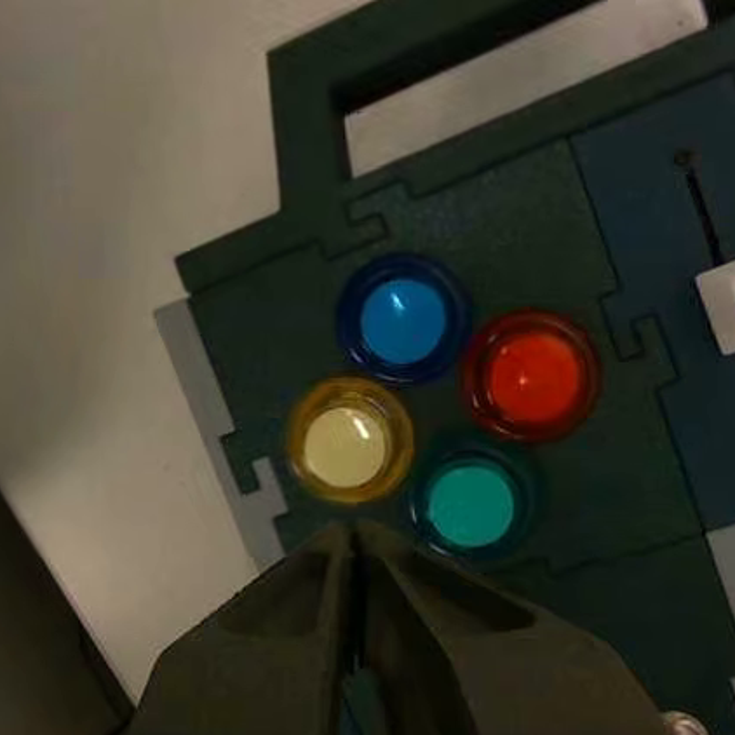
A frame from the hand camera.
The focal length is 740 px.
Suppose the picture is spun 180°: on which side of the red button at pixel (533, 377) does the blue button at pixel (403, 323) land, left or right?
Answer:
right
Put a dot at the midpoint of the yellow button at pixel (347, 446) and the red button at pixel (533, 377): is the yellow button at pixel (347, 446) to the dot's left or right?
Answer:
left
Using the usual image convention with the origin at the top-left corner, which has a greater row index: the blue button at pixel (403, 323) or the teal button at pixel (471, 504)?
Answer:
the teal button
